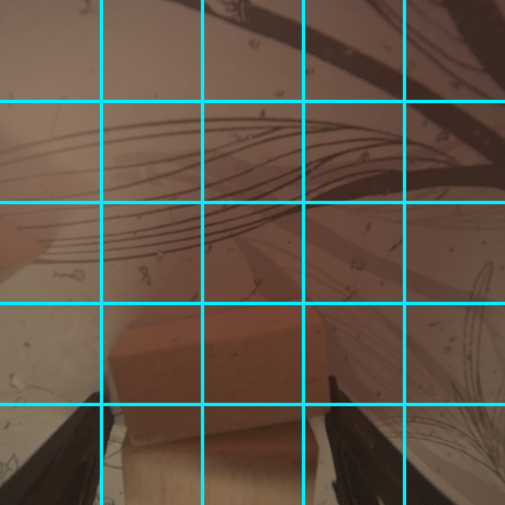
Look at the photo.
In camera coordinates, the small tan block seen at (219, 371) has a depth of 8.0cm.
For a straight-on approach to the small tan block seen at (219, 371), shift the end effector 0.0cm to the left and 2.3cm up.
